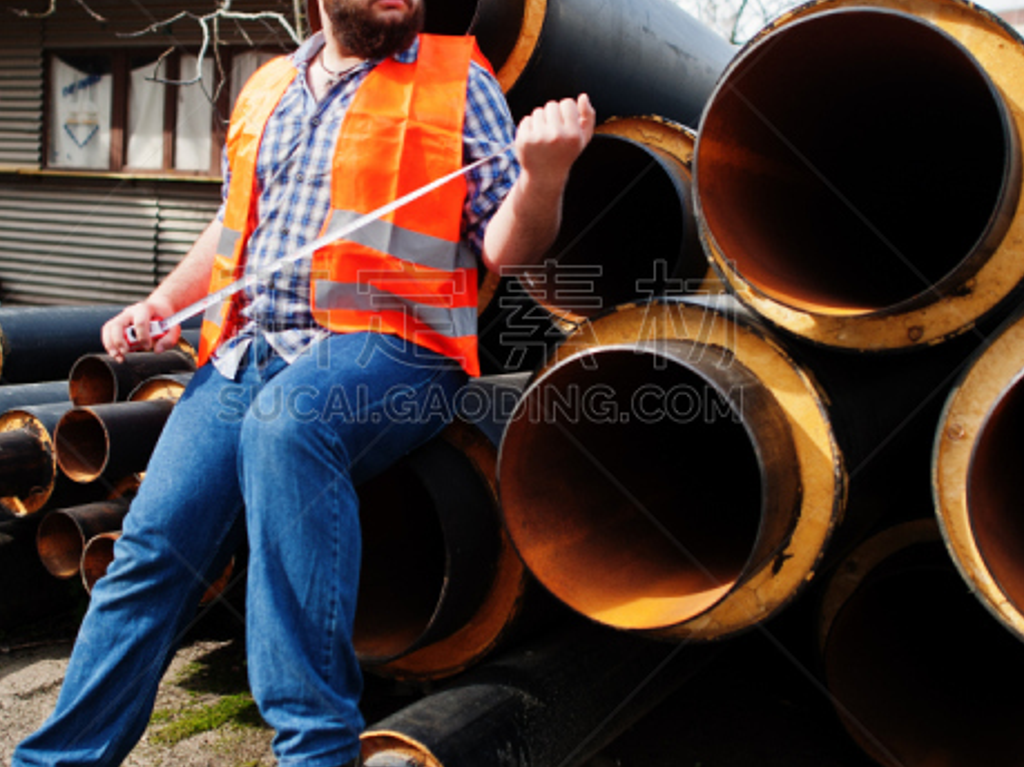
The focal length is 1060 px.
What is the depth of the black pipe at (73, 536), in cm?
300.0
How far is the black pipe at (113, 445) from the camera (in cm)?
294.7
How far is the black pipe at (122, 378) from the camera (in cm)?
341.8
